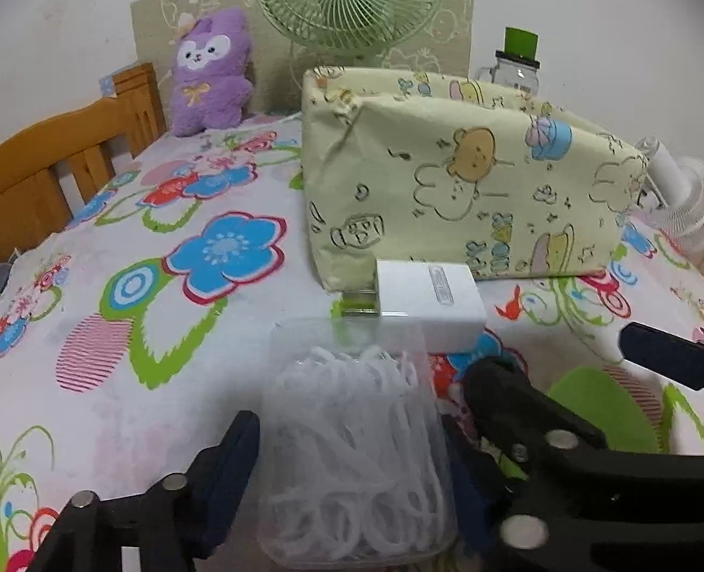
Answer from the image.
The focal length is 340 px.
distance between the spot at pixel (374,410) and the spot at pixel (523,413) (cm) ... 5.0
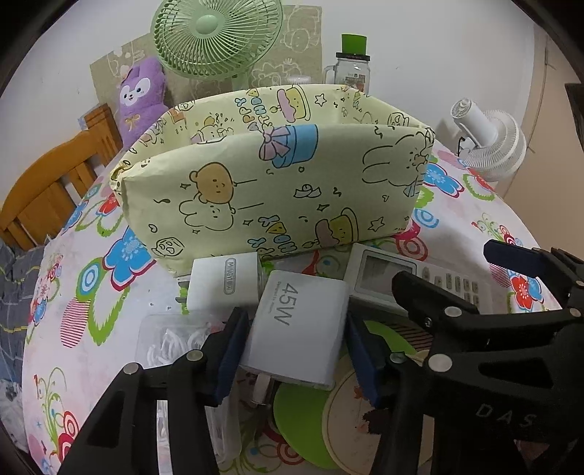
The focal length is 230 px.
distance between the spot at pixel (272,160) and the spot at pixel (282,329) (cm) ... 8.0
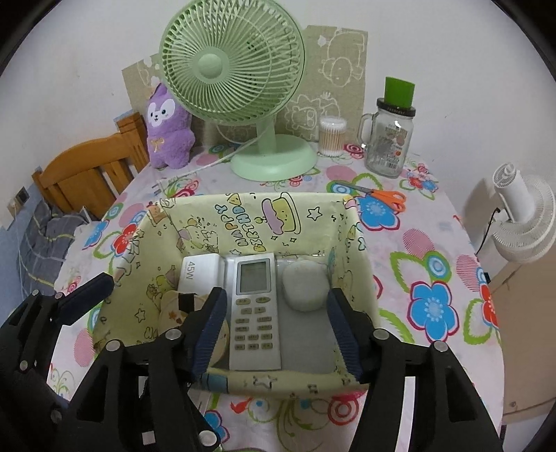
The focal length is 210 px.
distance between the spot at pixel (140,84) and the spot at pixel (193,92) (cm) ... 33.5
